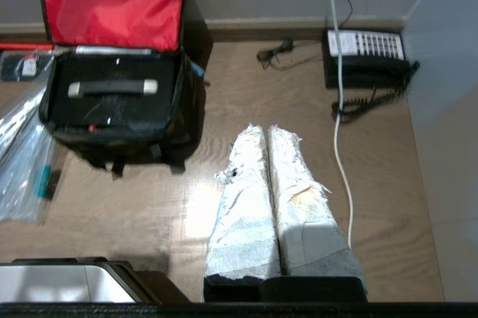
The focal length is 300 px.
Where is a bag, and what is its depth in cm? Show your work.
Location: (120, 113)
Endpoints: (48, 82), (195, 82)
Size in the image = 195 − 48 = 147 px
True size ≈ 32.8 cm
Depth = focal length × true size / size in the image = 300 × 32.8 / 147 = 66.9 cm
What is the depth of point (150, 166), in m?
0.765
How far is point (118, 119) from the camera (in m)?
0.637
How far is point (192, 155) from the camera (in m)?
0.773
